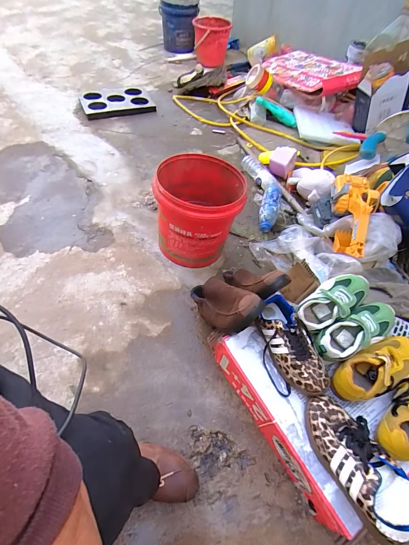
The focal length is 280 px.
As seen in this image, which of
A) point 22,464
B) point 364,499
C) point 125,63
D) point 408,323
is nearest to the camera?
point 22,464

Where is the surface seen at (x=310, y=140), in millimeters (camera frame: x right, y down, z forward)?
(512, -636, 1343)

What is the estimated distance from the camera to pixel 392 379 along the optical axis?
0.568 metres

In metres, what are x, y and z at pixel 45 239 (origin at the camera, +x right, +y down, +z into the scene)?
(-0.532, -0.112, 0.935)

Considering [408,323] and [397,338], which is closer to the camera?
[397,338]

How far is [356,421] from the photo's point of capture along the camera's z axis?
52.0cm

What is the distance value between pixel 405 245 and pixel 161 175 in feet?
2.782

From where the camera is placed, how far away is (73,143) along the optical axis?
1258 millimetres

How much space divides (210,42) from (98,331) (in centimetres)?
200.4

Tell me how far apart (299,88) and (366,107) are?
35.1 centimetres

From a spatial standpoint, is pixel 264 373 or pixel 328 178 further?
pixel 328 178

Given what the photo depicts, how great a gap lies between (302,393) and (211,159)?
682mm

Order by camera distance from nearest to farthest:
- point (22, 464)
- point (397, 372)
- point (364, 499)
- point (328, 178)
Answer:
point (22, 464) < point (364, 499) < point (397, 372) < point (328, 178)

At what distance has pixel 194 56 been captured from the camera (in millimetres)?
2024

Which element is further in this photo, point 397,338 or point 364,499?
point 397,338

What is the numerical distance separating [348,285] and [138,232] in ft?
2.222

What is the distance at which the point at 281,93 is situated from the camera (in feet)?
4.788

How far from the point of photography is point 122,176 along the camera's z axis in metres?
1.166

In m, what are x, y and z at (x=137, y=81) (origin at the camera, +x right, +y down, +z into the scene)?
(-0.428, -1.226, 1.791)

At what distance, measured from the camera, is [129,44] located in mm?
2034

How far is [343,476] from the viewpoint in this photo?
46.5 centimetres

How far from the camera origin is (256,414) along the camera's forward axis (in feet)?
2.055

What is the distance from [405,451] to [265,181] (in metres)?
0.948
